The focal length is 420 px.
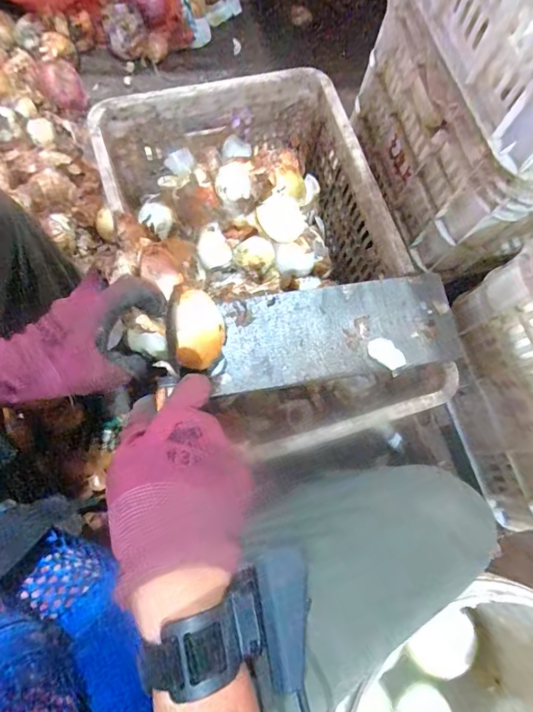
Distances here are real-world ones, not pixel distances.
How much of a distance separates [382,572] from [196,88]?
63.2cm

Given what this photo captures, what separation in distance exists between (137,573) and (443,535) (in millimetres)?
225

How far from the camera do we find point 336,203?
67.2 cm

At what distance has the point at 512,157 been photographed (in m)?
0.399

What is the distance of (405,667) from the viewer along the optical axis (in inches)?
22.63

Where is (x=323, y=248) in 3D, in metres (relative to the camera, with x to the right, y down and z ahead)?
(0.095, -0.178, 0.698)

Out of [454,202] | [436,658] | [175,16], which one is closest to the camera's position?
[454,202]

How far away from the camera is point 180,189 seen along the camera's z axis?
586 mm

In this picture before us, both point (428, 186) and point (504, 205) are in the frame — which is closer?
point (504, 205)

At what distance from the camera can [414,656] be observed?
1.886 feet

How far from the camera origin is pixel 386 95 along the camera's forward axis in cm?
57.5

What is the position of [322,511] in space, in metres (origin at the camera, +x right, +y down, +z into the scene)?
(0.047, 0.130, 0.352)

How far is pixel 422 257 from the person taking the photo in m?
0.605

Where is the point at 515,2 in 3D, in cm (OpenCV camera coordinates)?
(21.0, -29.8, 35.5)

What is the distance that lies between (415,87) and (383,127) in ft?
0.310

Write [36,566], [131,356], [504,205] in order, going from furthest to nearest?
[504,205], [131,356], [36,566]

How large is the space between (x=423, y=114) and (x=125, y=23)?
741 mm

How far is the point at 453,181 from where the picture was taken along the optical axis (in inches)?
19.43

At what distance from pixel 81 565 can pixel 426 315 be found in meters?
0.432

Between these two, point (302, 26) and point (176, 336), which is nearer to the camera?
point (176, 336)

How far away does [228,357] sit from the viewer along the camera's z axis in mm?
471

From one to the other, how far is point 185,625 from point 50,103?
101.2 cm

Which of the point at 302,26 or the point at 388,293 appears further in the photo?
the point at 302,26
